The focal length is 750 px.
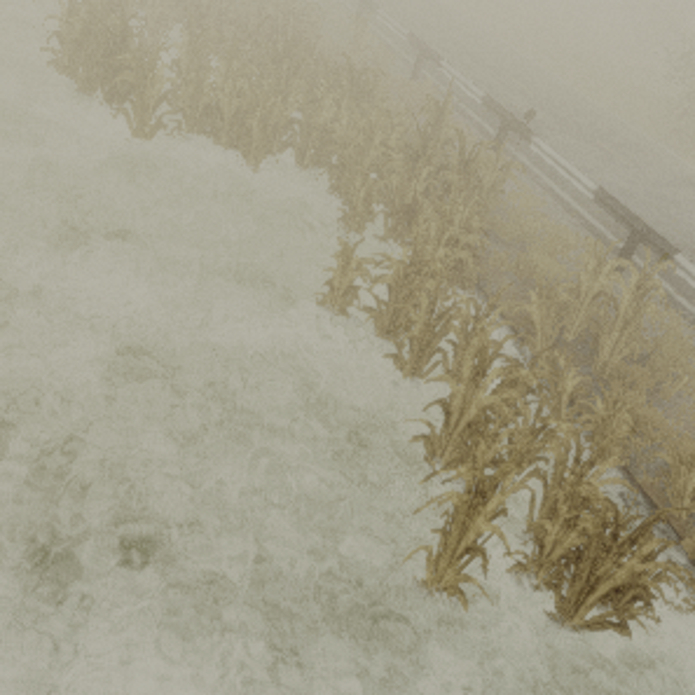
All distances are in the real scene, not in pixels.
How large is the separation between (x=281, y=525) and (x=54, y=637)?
2.17m

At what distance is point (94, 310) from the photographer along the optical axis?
29.5 ft

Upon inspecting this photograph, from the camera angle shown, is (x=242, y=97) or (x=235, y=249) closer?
(x=235, y=249)

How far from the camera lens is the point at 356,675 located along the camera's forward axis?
5.94 metres

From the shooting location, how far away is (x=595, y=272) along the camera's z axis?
988 centimetres

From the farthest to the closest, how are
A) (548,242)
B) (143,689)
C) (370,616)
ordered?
(548,242), (370,616), (143,689)

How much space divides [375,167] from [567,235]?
4361 mm

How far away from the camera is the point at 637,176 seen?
17.9 meters

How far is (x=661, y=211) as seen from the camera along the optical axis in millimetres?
16047

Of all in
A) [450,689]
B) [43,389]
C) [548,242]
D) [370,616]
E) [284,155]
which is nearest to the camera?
[450,689]

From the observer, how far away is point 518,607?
22.8ft

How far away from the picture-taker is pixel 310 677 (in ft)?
19.1

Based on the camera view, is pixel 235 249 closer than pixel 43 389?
No

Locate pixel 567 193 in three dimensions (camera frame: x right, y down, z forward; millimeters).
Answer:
(4651, -3244, 15562)

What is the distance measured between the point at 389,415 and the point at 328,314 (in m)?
1.78

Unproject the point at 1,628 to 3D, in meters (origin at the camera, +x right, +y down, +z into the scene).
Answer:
(-2.49, 2.03, 5.52)

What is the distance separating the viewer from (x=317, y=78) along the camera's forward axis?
52.3 ft

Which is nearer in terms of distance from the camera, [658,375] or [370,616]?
[370,616]

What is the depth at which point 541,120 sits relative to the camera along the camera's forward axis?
65.3 ft

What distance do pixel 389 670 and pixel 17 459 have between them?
376 centimetres

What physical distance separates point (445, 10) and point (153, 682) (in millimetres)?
31527

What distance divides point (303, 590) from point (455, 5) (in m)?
34.1

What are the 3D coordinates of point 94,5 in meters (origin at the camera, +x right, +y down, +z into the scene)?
(-4.41, -6.01, 13.48)
